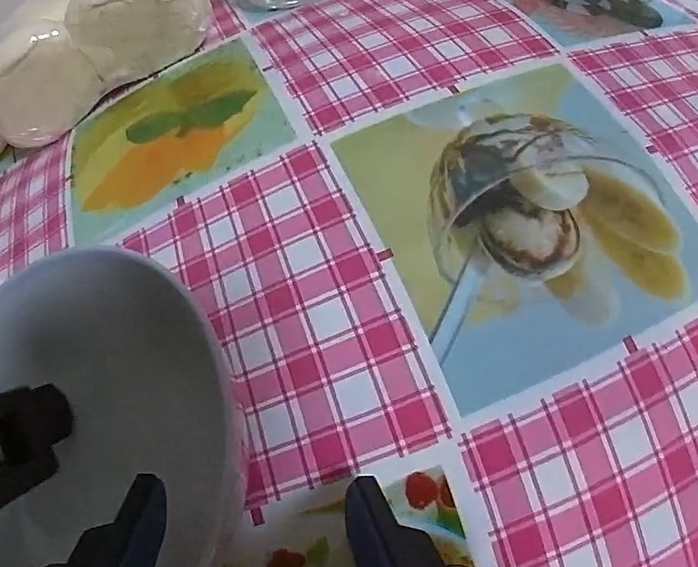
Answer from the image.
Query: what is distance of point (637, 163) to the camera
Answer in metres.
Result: Roughly 0.153 m from the viewpoint.
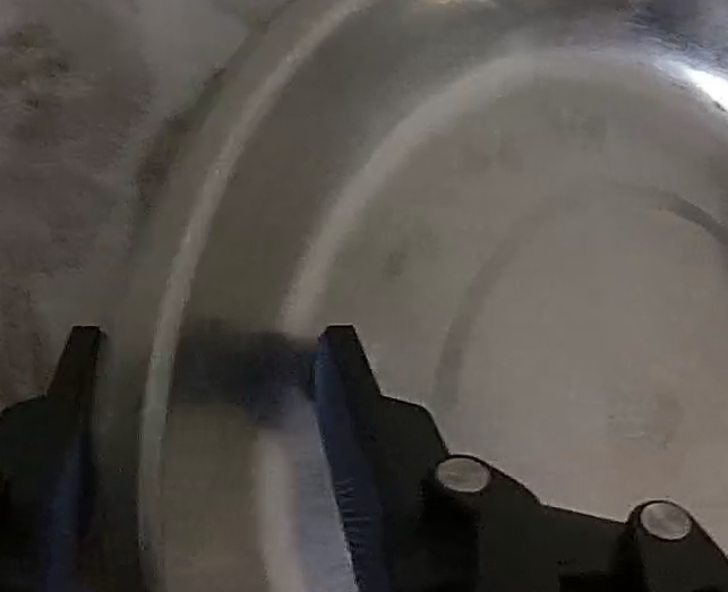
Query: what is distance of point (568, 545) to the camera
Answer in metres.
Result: Roughly 0.082 m from the viewpoint.
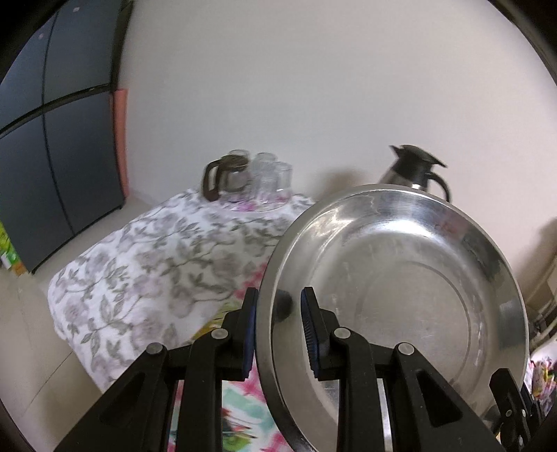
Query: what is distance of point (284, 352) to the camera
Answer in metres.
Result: Roughly 0.108 m from the viewpoint.
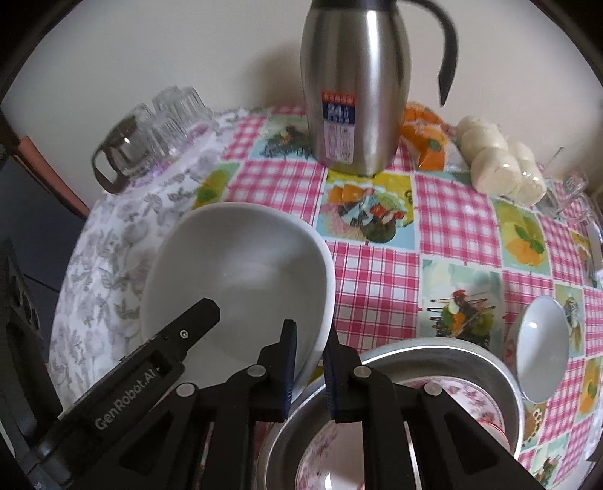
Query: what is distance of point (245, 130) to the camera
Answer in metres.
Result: Roughly 0.346 m from the viewpoint.
